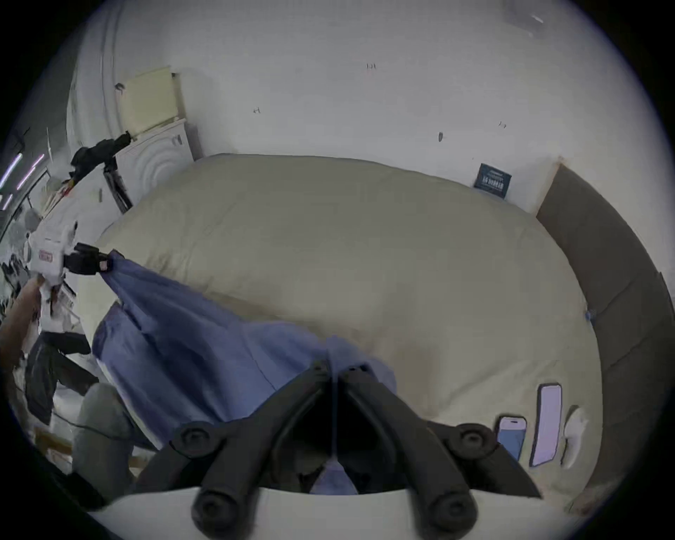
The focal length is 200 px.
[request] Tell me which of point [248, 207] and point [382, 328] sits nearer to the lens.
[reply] point [382, 328]
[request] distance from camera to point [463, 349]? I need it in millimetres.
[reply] 273 millimetres
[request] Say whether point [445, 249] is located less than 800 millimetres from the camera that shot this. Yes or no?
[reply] yes
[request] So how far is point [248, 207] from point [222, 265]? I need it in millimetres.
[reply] 237 millimetres
